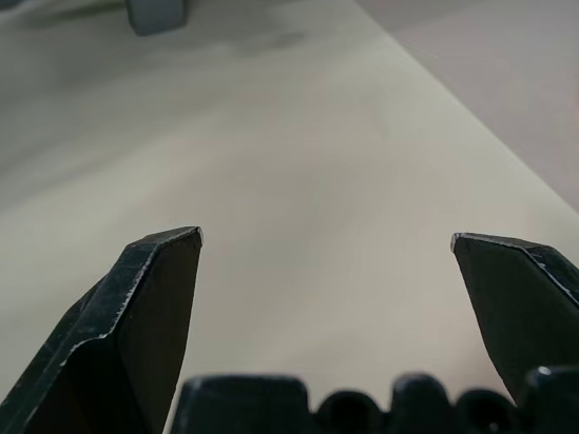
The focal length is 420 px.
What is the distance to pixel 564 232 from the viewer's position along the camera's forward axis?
0.800 ft

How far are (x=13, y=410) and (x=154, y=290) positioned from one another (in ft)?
0.081

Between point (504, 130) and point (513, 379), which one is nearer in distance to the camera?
point (513, 379)

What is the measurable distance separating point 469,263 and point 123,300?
0.073 m

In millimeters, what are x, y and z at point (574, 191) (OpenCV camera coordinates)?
(188, -17, 269)

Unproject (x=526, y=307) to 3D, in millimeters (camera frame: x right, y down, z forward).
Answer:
(42, 16, 72)

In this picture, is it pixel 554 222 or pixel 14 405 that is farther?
pixel 554 222

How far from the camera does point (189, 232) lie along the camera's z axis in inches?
3.71

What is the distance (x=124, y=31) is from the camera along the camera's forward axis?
29.2cm

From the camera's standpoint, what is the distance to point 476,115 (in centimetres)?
30.1

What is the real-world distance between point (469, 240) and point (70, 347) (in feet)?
0.266

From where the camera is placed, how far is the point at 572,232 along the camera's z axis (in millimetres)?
245

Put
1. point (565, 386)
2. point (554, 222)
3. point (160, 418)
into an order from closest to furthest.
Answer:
point (565, 386) → point (160, 418) → point (554, 222)

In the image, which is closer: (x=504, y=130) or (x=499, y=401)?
(x=499, y=401)

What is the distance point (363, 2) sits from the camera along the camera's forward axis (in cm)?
36.6

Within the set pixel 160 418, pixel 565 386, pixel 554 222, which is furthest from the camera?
pixel 554 222

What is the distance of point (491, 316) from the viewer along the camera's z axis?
0.281 ft

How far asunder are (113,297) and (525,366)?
0.072 m

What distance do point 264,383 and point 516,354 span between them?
0.172 ft

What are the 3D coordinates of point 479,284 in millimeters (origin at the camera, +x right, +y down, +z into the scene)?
(42, 15, 90)

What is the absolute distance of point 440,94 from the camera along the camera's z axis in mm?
309

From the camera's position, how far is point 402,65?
1.055 feet

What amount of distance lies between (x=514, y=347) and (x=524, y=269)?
0.016 m
